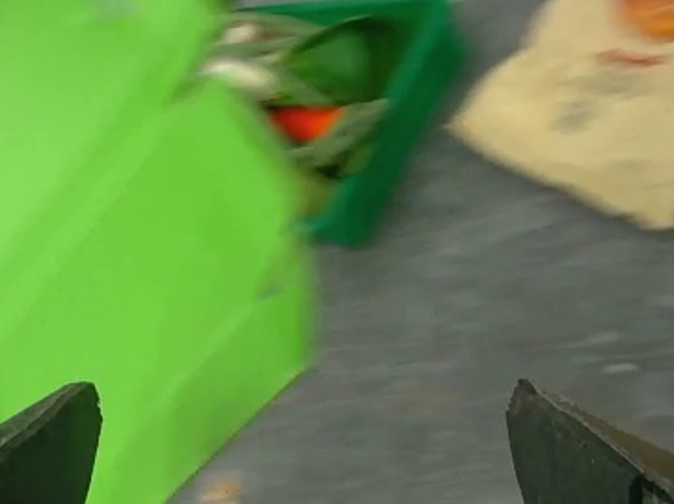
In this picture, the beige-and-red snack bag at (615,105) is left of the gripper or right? right
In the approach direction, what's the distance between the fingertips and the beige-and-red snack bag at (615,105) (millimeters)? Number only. 330
